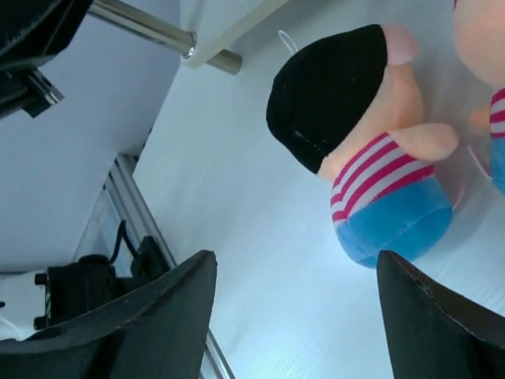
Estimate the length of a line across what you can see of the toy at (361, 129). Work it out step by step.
True size ≈ 15.3 cm
Endpoints: (322, 40), (418, 256)
Apparent size = √((418 − 322)² + (256 − 40)²) = 236 px
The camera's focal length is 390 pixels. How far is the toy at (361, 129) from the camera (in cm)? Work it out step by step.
Depth = focal length × true size / apparent size = 390 × 15.3 / 236 = 25.3 cm
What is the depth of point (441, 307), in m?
0.091
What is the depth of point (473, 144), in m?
0.277
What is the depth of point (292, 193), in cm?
39.7
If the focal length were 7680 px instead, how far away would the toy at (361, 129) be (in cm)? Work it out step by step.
Depth = focal length × true size / apparent size = 7680 × 15.3 / 236 = 497.9 cm
